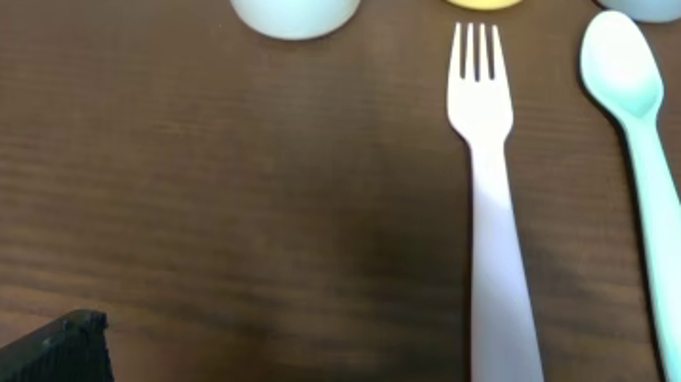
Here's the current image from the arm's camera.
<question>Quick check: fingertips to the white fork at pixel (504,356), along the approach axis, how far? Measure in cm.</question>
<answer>~7.1 cm</answer>
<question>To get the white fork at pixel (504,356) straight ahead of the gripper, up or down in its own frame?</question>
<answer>down</answer>
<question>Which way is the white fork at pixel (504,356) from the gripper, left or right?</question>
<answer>right</answer>
